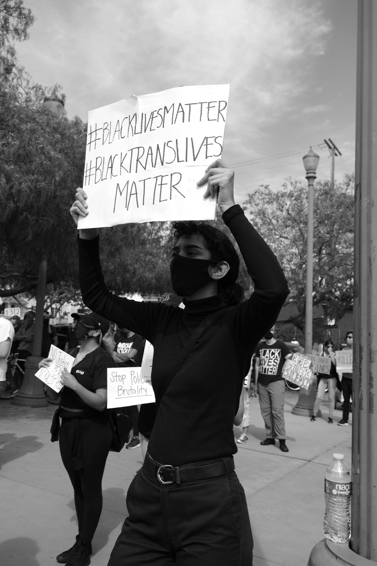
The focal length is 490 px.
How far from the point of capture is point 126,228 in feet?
32.7

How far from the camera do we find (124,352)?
27.4 feet

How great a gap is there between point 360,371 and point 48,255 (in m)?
7.71

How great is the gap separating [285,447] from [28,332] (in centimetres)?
767

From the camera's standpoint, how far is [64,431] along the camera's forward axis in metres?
3.81

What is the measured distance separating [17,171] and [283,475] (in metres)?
5.59

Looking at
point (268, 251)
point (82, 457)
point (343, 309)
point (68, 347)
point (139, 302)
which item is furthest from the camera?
point (343, 309)

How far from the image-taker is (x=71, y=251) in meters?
9.02

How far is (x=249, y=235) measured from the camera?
185cm

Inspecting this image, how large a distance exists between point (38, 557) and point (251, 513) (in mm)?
2233

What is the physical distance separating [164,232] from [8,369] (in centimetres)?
725

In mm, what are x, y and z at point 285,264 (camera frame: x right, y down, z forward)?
(3782, -708, 18938)

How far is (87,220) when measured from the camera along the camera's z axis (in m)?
2.42

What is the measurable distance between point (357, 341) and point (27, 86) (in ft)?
24.9

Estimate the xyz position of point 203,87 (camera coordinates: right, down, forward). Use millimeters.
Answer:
(69, -876, 2189)

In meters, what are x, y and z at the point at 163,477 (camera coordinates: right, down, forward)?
(-0.10, 0.75, 1.89)

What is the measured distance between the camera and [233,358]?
6.46ft

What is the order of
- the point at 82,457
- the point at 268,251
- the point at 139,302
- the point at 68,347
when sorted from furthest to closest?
the point at 68,347 → the point at 82,457 → the point at 139,302 → the point at 268,251

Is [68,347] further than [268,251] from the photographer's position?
Yes

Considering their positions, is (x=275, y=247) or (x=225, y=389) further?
(x=275, y=247)

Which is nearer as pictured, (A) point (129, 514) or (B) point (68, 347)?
(A) point (129, 514)

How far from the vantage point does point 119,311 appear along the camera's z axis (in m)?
2.39

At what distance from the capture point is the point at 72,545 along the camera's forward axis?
13.4 ft
